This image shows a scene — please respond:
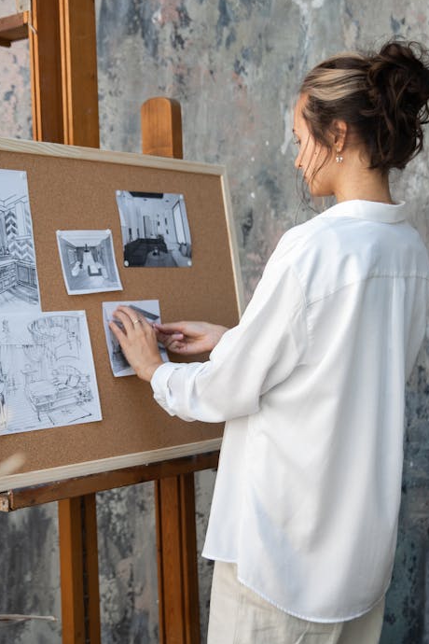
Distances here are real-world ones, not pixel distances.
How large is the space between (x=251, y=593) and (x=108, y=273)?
677mm

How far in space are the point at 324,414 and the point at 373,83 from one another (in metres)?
0.57

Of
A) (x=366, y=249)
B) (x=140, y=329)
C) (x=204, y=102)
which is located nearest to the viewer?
(x=366, y=249)

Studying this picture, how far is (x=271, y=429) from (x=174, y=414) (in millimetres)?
274

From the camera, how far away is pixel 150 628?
3.16 m

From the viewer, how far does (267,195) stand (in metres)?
3.17

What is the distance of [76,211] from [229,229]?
0.52 meters

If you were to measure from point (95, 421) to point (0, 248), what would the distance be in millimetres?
381

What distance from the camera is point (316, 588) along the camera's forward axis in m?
1.64

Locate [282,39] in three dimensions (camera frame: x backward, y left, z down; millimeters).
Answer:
(-3149, -227, -948)

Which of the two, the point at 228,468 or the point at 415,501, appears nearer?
the point at 228,468

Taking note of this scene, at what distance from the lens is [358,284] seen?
1.54m

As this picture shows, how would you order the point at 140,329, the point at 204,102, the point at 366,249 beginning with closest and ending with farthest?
the point at 366,249
the point at 140,329
the point at 204,102

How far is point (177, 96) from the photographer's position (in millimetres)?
3096

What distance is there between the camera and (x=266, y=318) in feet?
5.09

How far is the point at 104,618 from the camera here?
3128 mm

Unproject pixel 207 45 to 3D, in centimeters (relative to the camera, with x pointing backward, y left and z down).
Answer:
(-310, 2, -92)

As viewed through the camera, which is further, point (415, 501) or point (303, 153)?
point (415, 501)

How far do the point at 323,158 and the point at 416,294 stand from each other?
29 centimetres

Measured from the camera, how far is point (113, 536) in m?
3.10

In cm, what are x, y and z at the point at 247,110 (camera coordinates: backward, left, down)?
(-314, -11, -71)

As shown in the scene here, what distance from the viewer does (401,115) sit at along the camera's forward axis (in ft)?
5.33

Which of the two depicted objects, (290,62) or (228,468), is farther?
(290,62)
